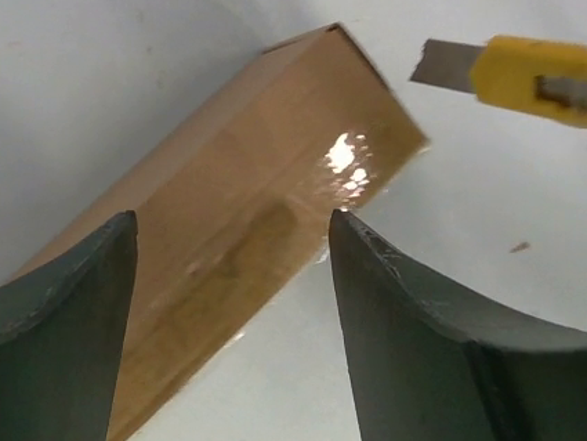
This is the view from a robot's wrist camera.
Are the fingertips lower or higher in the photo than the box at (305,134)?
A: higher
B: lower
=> B
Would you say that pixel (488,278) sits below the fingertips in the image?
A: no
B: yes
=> B
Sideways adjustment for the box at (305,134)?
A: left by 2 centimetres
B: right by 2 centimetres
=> B
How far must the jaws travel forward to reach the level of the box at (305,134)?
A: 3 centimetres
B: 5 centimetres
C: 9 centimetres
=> A
